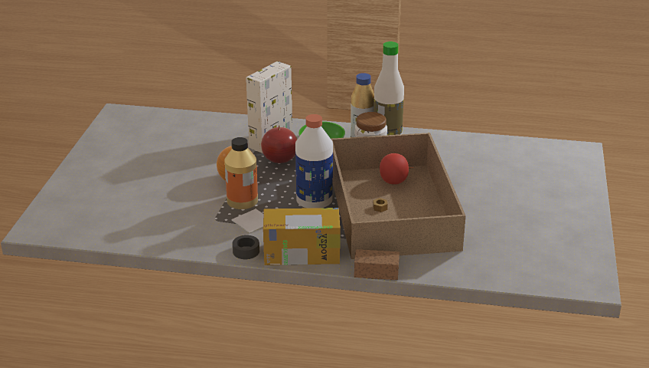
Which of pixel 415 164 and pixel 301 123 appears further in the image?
pixel 301 123

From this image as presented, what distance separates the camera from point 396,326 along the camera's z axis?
3.083 metres

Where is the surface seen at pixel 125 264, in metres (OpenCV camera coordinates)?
(-0.354, 0.142, 1.839)

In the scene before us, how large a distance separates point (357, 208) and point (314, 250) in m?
0.194

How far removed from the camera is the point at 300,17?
5.096 m

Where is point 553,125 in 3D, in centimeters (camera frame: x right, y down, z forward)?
(91.8, -23.5, 414.8)

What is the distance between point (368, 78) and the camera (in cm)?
208.6

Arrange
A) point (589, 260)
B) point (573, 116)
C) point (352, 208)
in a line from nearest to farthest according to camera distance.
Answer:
1. point (589, 260)
2. point (352, 208)
3. point (573, 116)

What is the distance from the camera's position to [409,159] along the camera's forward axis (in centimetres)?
207.1

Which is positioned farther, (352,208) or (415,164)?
(415,164)

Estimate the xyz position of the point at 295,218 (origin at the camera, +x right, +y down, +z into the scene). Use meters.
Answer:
(-0.051, 0.060, 1.787)

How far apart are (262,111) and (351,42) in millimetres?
2072

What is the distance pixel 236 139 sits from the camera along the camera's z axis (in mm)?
1911

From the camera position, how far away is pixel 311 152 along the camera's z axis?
1.888m

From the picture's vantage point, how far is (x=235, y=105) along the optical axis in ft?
14.096

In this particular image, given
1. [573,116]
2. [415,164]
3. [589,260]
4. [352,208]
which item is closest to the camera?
[589,260]

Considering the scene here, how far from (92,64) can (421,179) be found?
2.928 meters

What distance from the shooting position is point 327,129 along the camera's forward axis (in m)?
2.192

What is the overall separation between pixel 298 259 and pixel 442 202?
32.6cm

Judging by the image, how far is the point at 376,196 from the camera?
198.3cm

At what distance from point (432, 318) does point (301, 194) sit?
1.283 metres

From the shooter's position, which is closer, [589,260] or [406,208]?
[589,260]

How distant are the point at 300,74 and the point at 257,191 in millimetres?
2627
